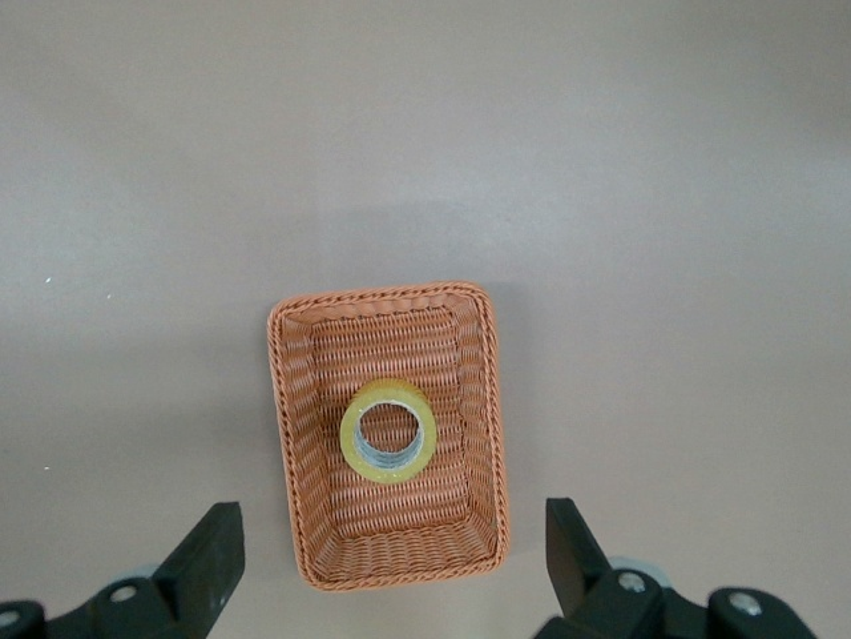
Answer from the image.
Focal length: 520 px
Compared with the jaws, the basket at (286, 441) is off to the left.
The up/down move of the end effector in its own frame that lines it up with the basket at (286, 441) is 11.7 cm down.
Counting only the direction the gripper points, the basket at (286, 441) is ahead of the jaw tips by 39.1 cm.
